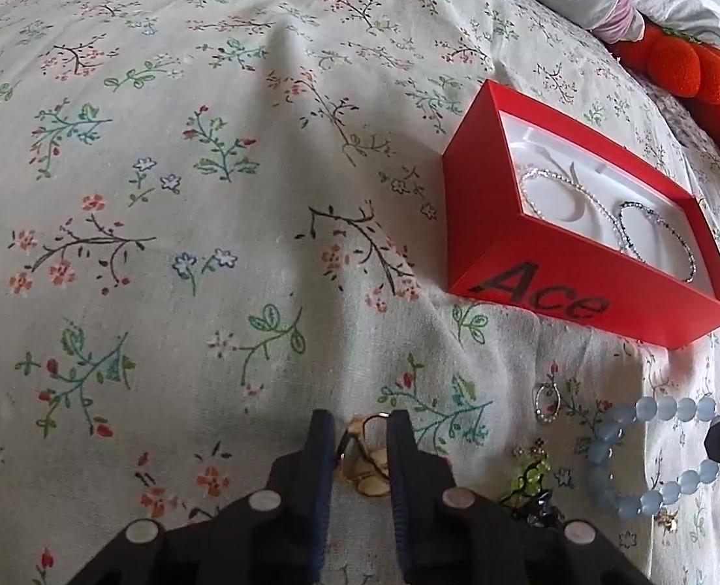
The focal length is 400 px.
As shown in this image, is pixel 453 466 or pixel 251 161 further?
pixel 251 161

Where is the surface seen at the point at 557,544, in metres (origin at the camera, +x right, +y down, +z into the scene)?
(0.040, 0.049, 0.061)

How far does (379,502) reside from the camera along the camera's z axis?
0.120m

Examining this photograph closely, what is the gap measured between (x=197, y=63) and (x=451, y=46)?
0.232m

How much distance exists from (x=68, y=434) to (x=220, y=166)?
0.404ft

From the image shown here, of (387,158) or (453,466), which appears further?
(387,158)

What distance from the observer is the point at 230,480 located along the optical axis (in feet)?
0.361

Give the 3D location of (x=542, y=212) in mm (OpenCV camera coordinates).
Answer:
(82, -37, 167)

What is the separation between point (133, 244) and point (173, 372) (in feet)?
0.170

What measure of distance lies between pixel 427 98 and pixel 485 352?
16.5 centimetres

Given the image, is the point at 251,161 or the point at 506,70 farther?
the point at 506,70

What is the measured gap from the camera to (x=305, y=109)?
0.180 metres

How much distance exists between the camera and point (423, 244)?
0.583 feet

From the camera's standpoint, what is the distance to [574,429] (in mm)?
158

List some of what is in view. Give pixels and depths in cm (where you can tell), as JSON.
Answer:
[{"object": "green bead charm", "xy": [528, 476], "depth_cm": 13.7}, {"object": "orange plush toy", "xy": [695, 68]}, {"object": "red box", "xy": [591, 298], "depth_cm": 16.2}, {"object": "gold ring", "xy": [360, 466]}, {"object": "floral bedspread", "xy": [114, 238], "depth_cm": 13.0}, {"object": "small silver ring", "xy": [547, 401]}]

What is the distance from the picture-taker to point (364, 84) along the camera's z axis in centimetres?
22.5

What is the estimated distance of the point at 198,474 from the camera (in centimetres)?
10.7

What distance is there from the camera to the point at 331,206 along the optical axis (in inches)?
6.20
